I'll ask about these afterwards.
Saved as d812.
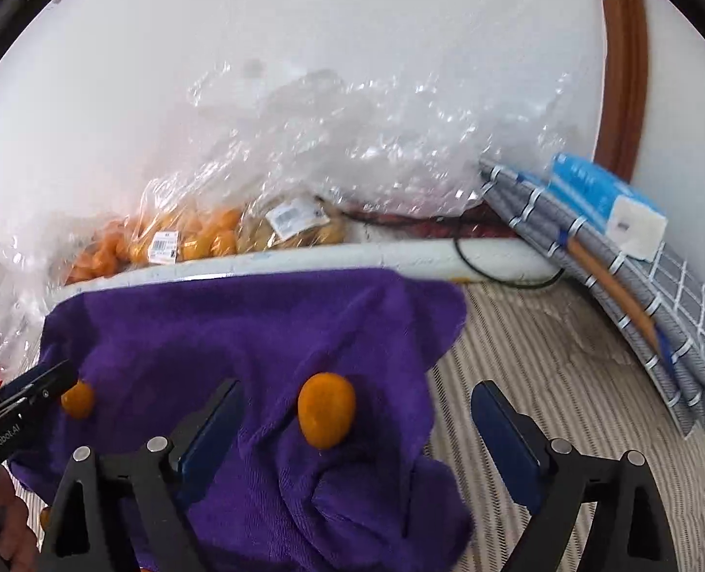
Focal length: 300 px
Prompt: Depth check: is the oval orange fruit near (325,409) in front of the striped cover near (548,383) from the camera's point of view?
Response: Yes.

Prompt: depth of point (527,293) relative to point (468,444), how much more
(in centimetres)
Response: 8.6 cm.

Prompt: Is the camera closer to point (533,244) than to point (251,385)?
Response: No.

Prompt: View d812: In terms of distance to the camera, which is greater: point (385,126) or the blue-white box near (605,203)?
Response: Point (385,126).

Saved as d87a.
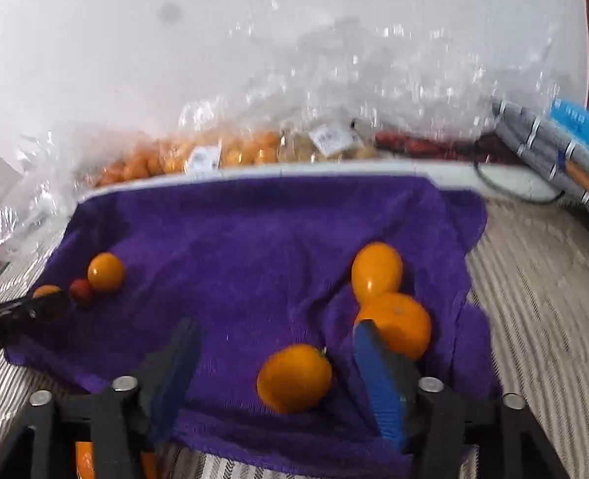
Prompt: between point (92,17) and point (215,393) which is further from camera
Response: Point (92,17).

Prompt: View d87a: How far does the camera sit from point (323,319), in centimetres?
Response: 17.5 cm.

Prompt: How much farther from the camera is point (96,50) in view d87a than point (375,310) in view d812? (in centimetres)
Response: 15.8 cm.

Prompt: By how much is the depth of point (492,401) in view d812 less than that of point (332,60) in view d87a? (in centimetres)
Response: 24.3 cm.

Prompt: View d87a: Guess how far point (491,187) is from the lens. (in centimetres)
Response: 22.9 cm.

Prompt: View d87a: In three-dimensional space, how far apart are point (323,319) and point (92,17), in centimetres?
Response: 55.9 cm.

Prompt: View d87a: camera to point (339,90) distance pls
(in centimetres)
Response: 32.7 cm.

